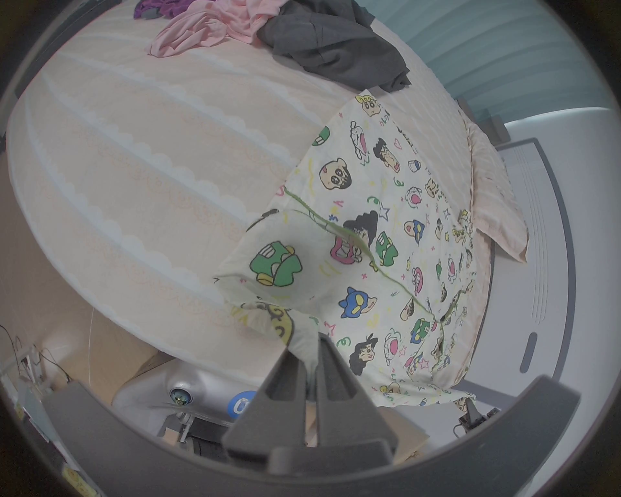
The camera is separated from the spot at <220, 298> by 0.14 m.
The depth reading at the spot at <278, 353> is 0.16 m.
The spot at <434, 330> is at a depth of 0.28 m.
